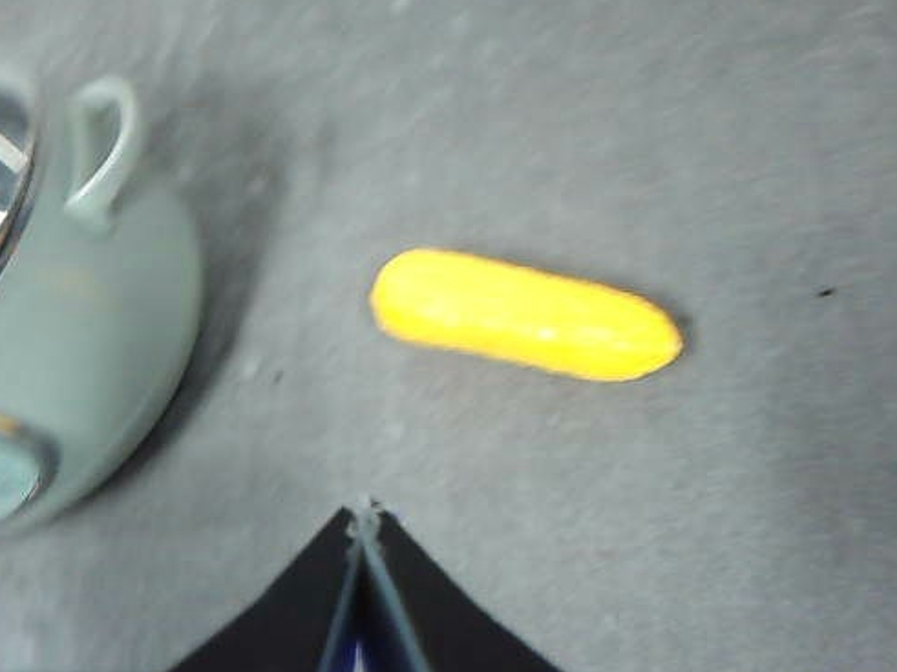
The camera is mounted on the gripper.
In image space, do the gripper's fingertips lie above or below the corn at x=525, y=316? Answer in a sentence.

In the 2D image, the gripper's fingertips are below the corn at x=525, y=316.

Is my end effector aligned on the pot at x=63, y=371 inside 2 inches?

no

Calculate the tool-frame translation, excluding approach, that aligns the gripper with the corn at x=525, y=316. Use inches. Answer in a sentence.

It's 2.5 inches right and 1.2 inches down.

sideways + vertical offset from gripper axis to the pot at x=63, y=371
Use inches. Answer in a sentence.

It's 5.3 inches left and 2.4 inches down in the gripper's frame.

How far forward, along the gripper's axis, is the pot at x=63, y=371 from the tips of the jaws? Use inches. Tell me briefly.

The pot at x=63, y=371: 8.8 inches.

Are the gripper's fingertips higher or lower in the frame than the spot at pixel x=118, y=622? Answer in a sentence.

The gripper's fingertips are higher in the frame.

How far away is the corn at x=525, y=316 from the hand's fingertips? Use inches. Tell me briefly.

8.6 inches from the fingertips.

